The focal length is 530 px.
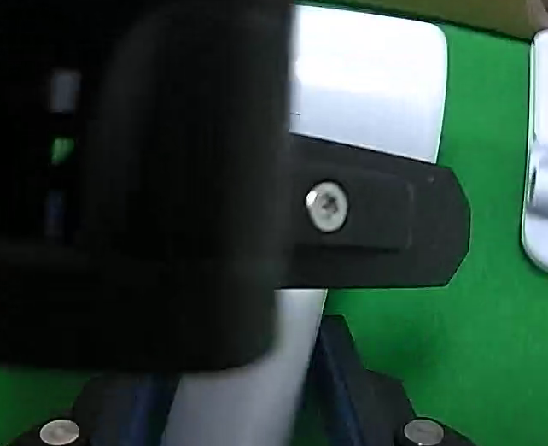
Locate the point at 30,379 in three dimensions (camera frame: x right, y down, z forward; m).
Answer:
(-0.063, 0.042, 0.122)

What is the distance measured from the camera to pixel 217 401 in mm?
90

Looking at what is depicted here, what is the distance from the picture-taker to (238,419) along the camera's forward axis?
0.296 feet

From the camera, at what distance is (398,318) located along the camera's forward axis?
0.118 metres

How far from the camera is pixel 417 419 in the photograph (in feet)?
0.276

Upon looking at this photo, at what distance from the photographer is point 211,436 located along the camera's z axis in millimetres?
89

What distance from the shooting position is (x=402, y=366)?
0.365 ft

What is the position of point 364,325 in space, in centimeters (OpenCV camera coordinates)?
(2.1, 2.4, 11.9)

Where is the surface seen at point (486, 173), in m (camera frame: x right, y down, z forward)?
(0.060, -0.013, 0.139)

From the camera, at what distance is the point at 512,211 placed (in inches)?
5.13

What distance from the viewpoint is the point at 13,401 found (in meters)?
0.118

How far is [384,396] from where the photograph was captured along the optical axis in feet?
0.295
